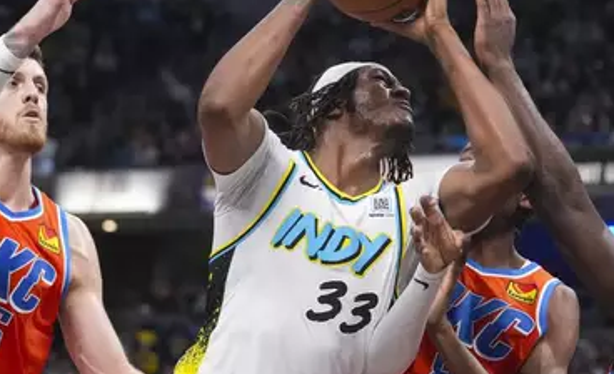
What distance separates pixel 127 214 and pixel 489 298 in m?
19.9

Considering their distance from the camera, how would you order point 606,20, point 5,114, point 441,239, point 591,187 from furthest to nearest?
point 606,20, point 591,187, point 5,114, point 441,239

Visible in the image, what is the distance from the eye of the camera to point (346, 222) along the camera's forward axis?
472 cm

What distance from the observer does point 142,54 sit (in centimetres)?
2827

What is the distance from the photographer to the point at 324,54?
1032 inches

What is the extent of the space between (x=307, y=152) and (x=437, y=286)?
79cm

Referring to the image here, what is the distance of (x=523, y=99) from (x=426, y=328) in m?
0.84

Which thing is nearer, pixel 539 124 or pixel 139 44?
pixel 539 124

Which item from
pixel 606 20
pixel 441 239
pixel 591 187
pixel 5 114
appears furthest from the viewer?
pixel 606 20

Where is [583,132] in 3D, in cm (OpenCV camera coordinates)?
(384, -75, 2024)

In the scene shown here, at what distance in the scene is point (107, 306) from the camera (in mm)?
28613

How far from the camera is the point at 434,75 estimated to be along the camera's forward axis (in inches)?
957

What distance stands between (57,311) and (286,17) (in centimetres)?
151

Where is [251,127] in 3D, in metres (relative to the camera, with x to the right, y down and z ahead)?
(-0.17, -0.19, 4.59)

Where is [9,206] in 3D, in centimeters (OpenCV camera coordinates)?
(-105, 7, 521)

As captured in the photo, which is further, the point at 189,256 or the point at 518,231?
the point at 189,256

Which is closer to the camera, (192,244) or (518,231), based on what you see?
(518,231)

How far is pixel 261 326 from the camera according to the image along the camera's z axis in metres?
4.58

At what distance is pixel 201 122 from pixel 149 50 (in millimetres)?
24036

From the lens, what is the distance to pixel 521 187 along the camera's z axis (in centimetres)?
464

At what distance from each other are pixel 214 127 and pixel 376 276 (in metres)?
0.72

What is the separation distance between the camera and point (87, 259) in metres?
5.47

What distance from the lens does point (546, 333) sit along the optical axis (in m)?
5.10
